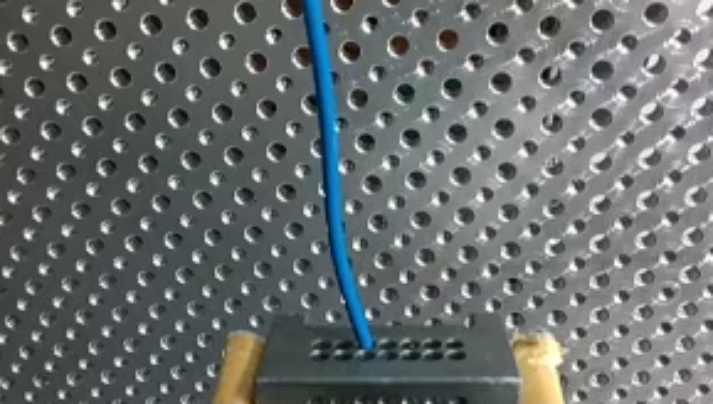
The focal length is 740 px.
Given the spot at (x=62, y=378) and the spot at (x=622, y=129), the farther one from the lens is the spot at (x=62, y=378).
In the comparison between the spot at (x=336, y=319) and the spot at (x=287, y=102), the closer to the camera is the spot at (x=287, y=102).
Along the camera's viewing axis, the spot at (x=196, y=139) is 33.6 cm out.
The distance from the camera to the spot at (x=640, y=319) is 35.2 cm.
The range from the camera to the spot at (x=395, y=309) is 36.5 cm.
